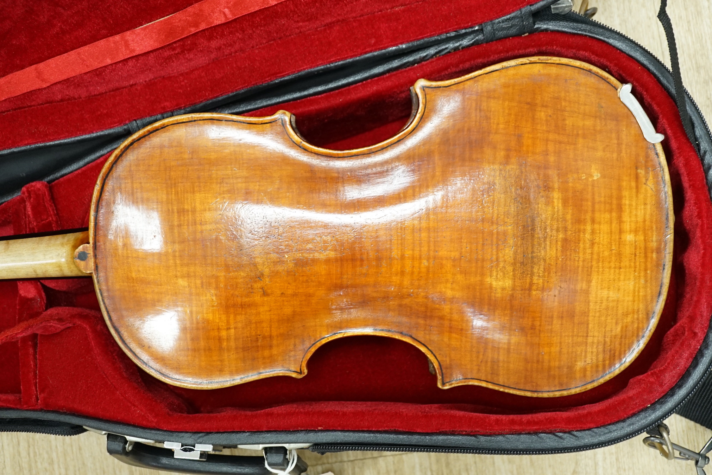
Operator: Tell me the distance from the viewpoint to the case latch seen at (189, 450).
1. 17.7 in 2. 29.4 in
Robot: 1. 17.7 in
